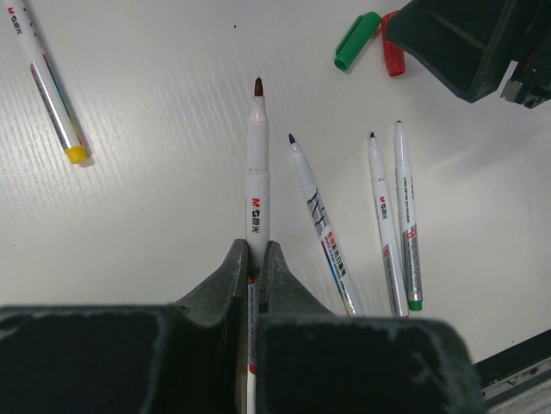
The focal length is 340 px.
The distance between the lens and the point at (262,43) is 21.7 centimeters.
The distance between the lens and the point at (65,135) is 18.9 centimeters.
The distance between the lens and the point at (155,378) is 3.1 centimeters.
